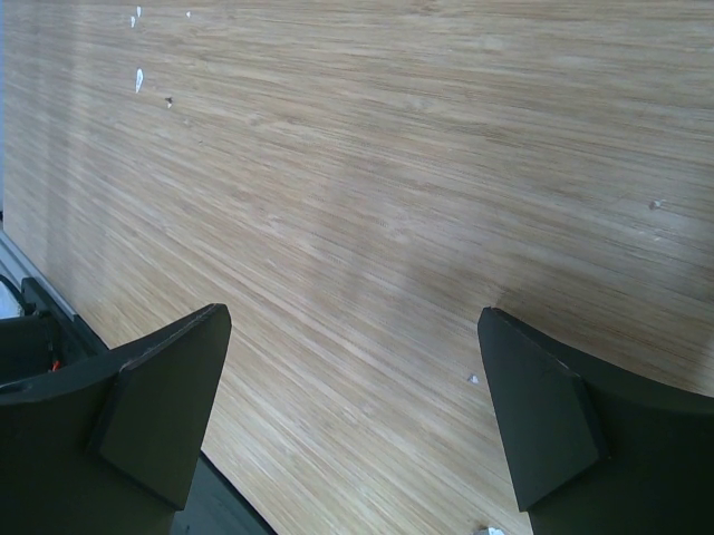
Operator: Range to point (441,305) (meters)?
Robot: Point (441,305) sits 0.168 meters from the camera.
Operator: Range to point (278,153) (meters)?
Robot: Point (278,153) sits 0.220 meters from the camera.
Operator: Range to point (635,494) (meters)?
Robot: Point (635,494) sits 0.068 meters from the camera.
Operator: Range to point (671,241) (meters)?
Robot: Point (671,241) sits 0.121 meters from the camera.
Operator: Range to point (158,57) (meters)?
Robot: Point (158,57) sits 0.285 meters from the camera.
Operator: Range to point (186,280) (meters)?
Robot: Point (186,280) sits 0.284 meters from the camera.
